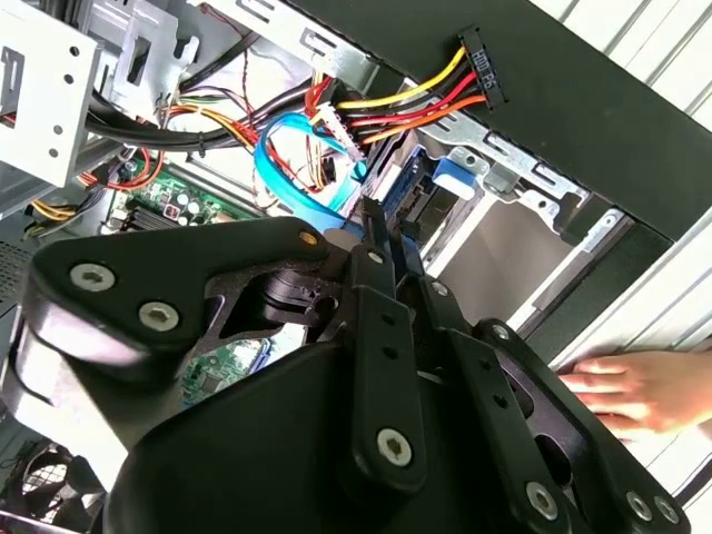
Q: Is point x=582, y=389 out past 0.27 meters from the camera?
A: Yes.
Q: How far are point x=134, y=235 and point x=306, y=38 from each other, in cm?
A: 9.2 centimeters.
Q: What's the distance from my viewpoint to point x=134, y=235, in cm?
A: 8.3 centimeters.
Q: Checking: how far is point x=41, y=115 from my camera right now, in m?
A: 0.160 meters.
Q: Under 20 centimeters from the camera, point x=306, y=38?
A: Yes.
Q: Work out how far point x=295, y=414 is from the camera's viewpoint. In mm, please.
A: 71 millimeters.
